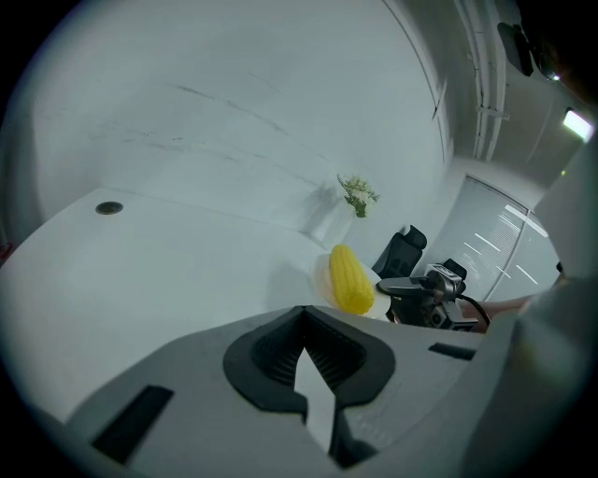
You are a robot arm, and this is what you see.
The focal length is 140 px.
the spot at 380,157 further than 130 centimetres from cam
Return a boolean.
False
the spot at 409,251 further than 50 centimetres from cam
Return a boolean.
True
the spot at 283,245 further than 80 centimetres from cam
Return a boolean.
False
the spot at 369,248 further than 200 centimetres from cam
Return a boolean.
False
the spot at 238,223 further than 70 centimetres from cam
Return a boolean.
False
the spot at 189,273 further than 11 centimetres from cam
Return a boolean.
True
